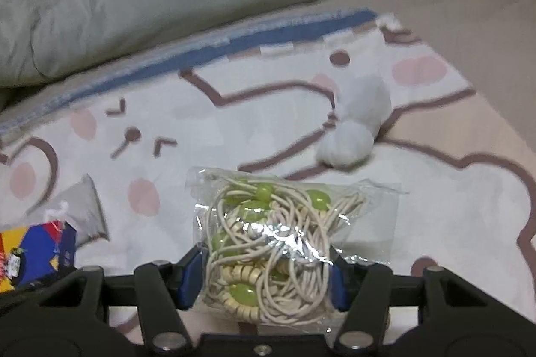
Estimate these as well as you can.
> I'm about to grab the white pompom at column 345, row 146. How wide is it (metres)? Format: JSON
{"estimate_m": 0.043}
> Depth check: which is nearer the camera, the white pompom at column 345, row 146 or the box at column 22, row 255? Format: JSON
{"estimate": "box"}
